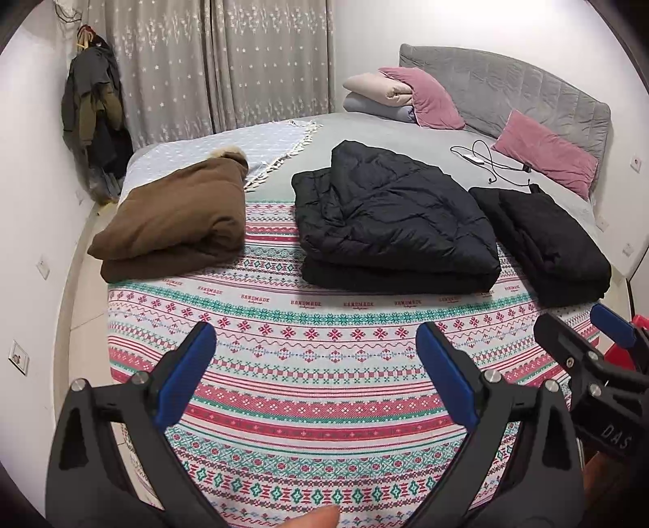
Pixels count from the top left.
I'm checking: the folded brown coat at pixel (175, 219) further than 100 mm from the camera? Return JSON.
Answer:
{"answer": true}
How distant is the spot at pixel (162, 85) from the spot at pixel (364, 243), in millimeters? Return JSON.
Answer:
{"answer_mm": 2398}
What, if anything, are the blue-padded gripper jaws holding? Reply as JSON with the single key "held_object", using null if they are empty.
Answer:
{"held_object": null}
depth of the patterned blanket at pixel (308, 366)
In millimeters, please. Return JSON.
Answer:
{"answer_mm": 250}
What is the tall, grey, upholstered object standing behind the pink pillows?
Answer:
It is the headboard of a bed.
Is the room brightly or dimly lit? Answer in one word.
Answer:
Brightly
